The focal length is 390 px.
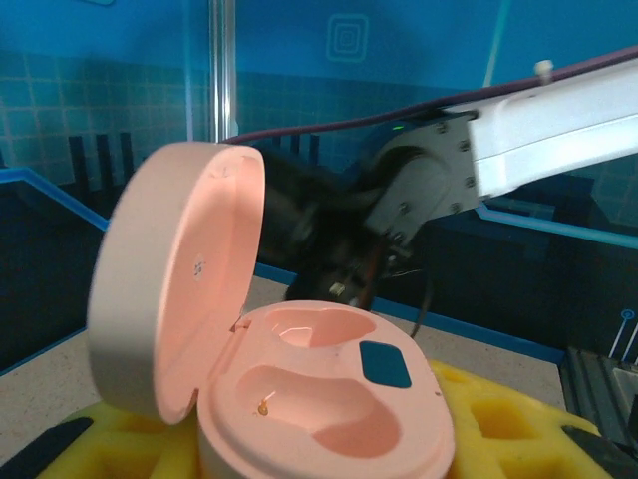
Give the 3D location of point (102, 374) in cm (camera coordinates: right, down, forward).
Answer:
(-2.7, 1.7, 4.7)

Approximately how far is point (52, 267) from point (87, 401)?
21.2 centimetres

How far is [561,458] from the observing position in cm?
5.4

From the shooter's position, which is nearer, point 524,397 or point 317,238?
point 524,397

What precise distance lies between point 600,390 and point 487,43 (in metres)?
0.546

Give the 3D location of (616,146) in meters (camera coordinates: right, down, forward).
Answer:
(0.180, -0.056, 0.232)

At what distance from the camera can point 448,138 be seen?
22.2cm

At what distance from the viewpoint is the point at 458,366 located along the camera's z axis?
0.599m

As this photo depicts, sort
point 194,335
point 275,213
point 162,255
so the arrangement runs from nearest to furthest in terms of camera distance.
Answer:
point 162,255, point 194,335, point 275,213

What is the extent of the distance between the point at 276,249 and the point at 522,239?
540mm

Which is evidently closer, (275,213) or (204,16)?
(275,213)

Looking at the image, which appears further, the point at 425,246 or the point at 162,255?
the point at 425,246

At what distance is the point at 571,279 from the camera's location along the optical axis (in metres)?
0.634

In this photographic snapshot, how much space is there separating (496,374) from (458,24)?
54.4cm

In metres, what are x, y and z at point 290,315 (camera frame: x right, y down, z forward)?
(-0.006, 0.017, 0.086)

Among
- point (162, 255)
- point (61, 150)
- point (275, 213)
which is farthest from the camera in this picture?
point (61, 150)

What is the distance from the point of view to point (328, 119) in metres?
0.731

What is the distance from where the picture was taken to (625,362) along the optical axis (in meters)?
0.633

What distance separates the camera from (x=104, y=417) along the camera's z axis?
0.205 feet

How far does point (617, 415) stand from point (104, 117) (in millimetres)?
858

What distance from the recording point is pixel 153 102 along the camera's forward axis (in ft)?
2.188

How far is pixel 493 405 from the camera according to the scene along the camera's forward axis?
0.219 ft

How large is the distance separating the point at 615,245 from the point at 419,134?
552 mm
